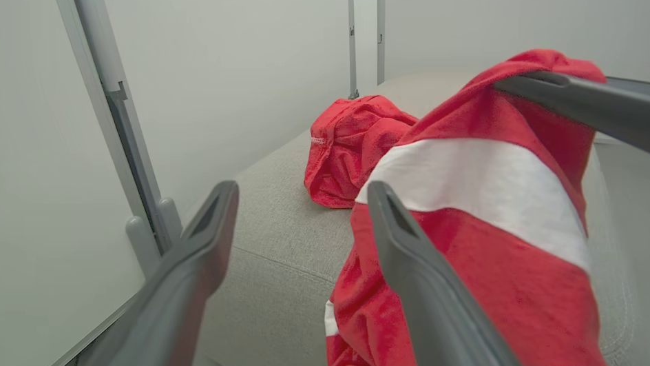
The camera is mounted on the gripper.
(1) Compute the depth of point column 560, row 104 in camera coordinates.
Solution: 14.0cm
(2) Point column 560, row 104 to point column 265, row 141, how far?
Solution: 92.5cm
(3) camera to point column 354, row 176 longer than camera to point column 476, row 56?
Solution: nope
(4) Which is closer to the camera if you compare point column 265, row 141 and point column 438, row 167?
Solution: point column 438, row 167
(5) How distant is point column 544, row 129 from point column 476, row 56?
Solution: 123.8cm
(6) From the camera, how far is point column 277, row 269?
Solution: 38.3cm
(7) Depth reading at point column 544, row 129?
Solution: 15.5cm
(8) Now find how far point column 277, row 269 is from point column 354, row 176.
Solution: 13.7cm
